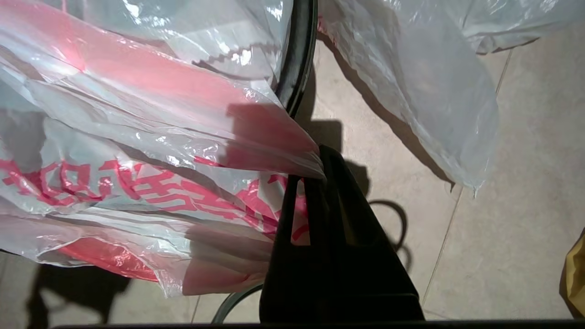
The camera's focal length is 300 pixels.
measured depth of pixel (x=21, y=288)	44.5 cm
pixel (x=559, y=109) ↔ pixel (x=21, y=288) distance	80.4 cm
line length pixel (x=383, y=31) to pixel (x=507, y=48)	23.3 cm
camera depth of pixel (x=507, y=48)	36.3 cm
